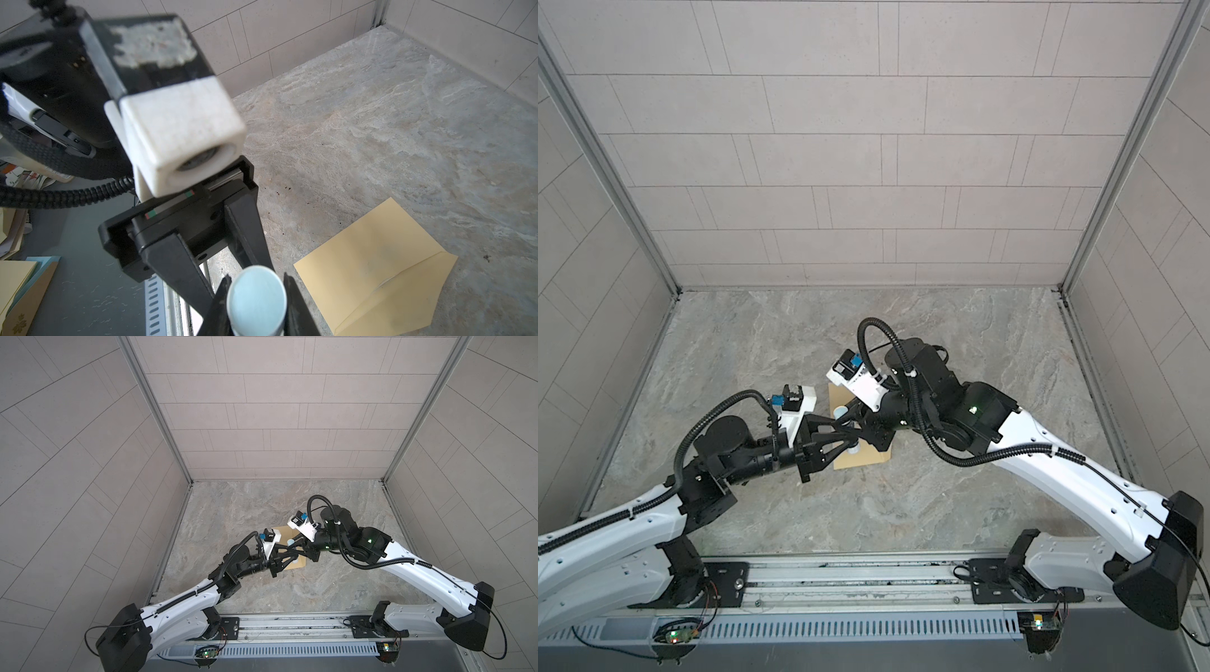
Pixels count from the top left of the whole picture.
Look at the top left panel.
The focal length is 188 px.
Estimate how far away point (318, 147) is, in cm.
44.5
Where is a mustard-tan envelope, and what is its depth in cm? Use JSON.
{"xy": [378, 267], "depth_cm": 31.3}
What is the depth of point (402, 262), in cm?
30.8
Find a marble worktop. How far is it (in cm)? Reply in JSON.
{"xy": [378, 131], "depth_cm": 42.9}
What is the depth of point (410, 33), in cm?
56.3
